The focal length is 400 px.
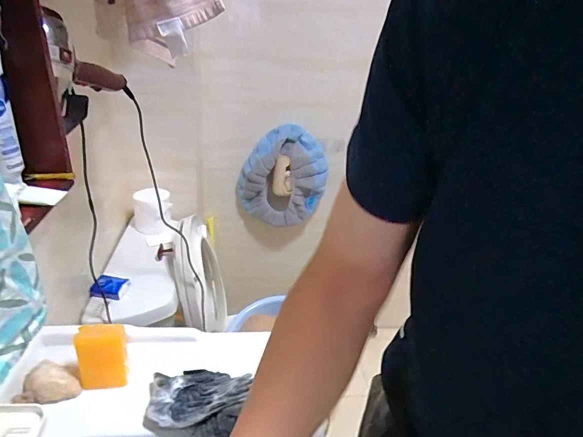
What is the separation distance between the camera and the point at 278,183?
1.453 metres

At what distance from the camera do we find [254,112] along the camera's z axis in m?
1.495

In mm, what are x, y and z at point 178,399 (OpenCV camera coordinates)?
(-170, 272, 603)

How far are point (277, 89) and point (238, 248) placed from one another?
2.085ft

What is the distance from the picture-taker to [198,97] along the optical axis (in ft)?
4.301

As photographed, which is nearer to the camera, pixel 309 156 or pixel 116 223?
pixel 116 223

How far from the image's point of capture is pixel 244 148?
149.4 cm

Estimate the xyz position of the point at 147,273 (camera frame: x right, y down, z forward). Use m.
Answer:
(-0.364, 0.140, 1.015)

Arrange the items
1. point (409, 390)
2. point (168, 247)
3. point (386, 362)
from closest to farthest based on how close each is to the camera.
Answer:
point (409, 390) → point (386, 362) → point (168, 247)

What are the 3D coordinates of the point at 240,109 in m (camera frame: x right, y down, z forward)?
(-0.185, -0.396, 1.459)

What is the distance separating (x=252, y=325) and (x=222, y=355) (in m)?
0.620

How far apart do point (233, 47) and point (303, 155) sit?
428 millimetres

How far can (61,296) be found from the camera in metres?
0.896

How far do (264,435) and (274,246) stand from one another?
131.3 centimetres

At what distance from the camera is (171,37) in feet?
1.710

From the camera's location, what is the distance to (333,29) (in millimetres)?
1499

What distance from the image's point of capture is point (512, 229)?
0.422 metres

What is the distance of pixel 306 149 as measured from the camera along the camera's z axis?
1436 mm

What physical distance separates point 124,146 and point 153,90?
180 mm

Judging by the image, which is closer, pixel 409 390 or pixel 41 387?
pixel 409 390

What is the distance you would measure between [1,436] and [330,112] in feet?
4.198

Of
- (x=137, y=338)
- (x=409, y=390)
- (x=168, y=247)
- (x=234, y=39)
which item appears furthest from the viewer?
(x=234, y=39)

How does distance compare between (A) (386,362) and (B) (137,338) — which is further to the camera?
(B) (137,338)
